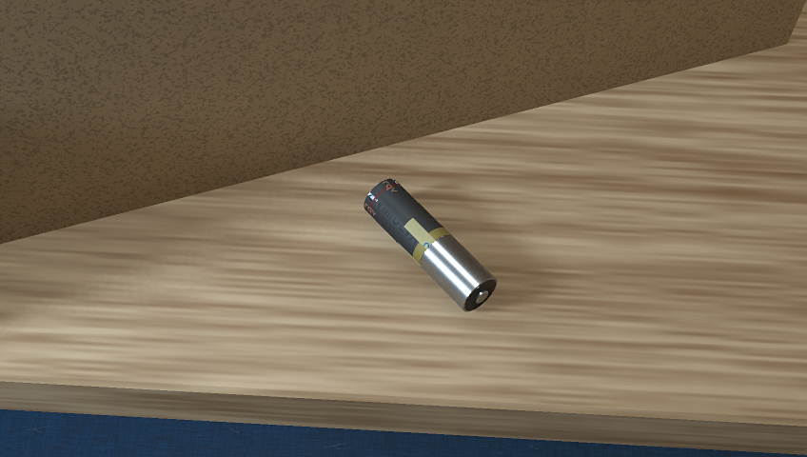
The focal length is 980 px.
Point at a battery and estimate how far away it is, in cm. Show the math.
Pixel: (430, 245)
Edges: (373, 188), (485, 300)
Span in pixels = √((485 - 373)² + (300 - 188)²) = 158 px
Actual span ≈ 6.8 cm
Distance = focal length · actual span / span in pixels = 980 · 6.8 / 158 = 42.2 cm
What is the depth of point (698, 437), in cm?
38.5
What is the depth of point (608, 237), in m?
0.420
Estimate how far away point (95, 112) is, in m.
0.375
